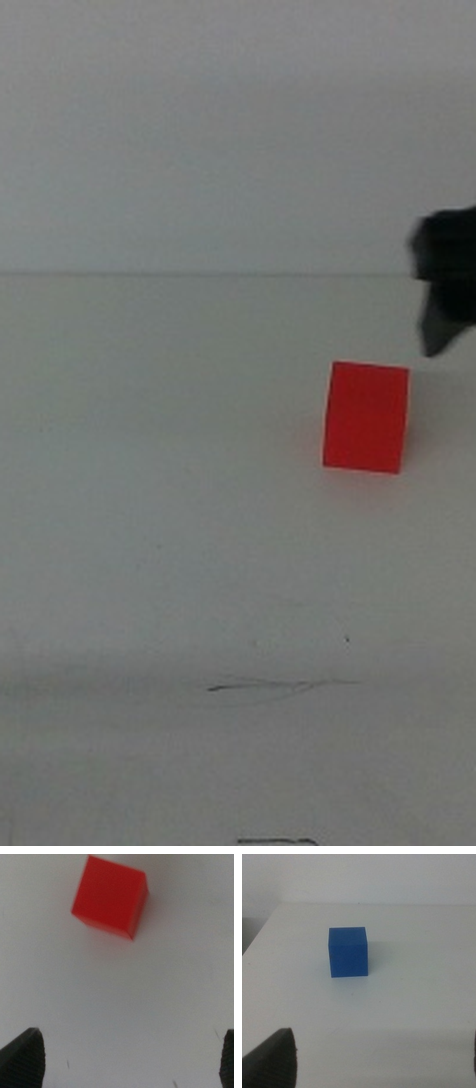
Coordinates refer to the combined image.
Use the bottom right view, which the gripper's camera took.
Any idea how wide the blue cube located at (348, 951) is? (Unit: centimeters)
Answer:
5.0 cm
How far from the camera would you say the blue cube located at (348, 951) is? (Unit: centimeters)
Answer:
37.9 cm
